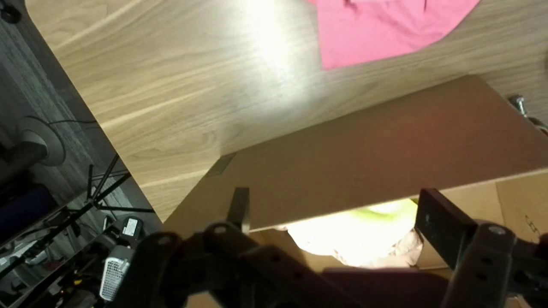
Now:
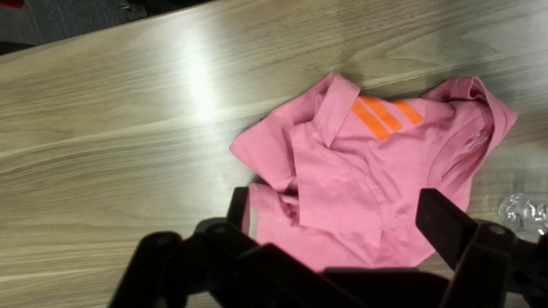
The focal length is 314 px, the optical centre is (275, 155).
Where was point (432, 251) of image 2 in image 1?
[472, 8]
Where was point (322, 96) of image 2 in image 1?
out of view
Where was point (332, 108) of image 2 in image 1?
out of view
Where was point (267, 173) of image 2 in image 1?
out of view
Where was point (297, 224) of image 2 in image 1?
[349, 3]
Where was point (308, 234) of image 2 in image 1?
[362, 21]
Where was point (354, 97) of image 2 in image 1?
out of view
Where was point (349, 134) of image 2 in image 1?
out of view
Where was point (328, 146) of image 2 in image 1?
out of view
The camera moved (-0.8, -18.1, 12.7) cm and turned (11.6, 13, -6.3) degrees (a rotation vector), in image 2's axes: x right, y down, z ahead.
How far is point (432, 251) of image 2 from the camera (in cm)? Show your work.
Same point in image 1: (472, 8)
Lens distortion: small
Corrected for the turn = (472, 8) rotated by (-11.6, -13, 6.3) degrees = (384, 105)
Shift in y = 105 - 251 = -146 px
Pixels from centre = 105 - 155 = -50 px
Depth = (focal length · move down - pixels from centre · move ahead) / shift = (314 · (-18.1) - (-50) · 12.7) / (-146) = (-5683.4 - (-635)) / (-146) = -5048.4 / (-146) = 34.6 cm
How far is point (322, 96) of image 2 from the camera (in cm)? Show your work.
Same point in image 1: out of view, so can't triangulate
Depth ≈ 30.8 cm
